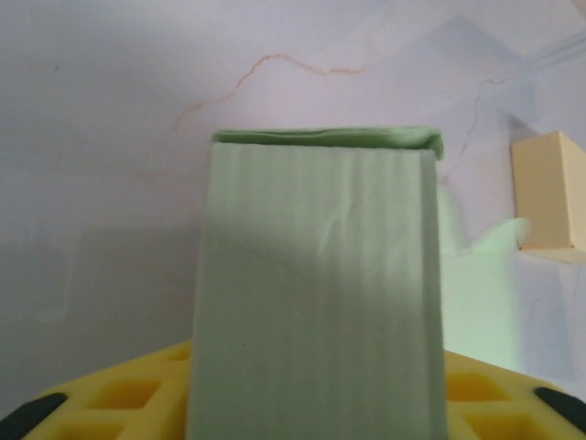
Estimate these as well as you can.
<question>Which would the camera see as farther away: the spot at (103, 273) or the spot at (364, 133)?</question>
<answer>the spot at (103, 273)</answer>
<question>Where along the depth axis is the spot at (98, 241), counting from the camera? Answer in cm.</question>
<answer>12.1cm</answer>
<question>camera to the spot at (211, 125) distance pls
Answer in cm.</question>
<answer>15.2cm</answer>
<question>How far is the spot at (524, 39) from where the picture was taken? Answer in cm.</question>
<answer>40.4cm</answer>
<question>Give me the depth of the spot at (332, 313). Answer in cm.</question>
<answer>5.6cm</answer>
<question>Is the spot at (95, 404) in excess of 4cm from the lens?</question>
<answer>yes</answer>
